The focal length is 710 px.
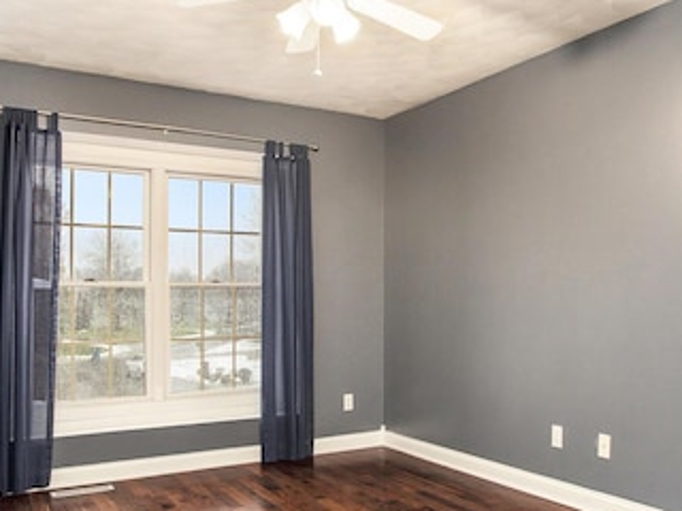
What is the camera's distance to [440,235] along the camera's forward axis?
5.09 metres

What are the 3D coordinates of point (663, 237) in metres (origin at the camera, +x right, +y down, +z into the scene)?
(1.62, -0.09, 3.48)

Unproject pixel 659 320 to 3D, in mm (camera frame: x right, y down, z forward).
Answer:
(1606, 329, 3472)

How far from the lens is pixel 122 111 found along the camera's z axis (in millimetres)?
4781

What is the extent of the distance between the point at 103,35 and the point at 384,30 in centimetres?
153

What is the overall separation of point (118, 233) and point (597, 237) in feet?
10.0

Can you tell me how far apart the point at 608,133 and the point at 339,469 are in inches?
108

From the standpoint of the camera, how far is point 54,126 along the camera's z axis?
4502mm

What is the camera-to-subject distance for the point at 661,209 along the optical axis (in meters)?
3.50

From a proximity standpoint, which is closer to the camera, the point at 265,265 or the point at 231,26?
the point at 231,26

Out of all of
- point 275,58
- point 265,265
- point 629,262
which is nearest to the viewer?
point 629,262

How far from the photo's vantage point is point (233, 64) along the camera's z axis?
14.6 feet

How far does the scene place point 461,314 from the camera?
15.9 feet

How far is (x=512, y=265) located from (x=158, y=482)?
2.66 metres

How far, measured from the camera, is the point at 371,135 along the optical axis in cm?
571

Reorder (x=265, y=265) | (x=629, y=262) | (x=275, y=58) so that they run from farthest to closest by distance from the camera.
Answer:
(x=265, y=265) > (x=275, y=58) > (x=629, y=262)

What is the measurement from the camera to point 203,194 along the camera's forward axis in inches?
203

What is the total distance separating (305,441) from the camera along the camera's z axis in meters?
5.12

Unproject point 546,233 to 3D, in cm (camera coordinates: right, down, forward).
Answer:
(123, -13, 418)

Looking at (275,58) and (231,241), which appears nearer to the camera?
(275,58)

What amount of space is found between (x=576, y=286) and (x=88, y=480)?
3241mm

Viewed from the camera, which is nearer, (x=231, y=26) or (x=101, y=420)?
(x=231, y=26)

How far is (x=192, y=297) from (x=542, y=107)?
266cm
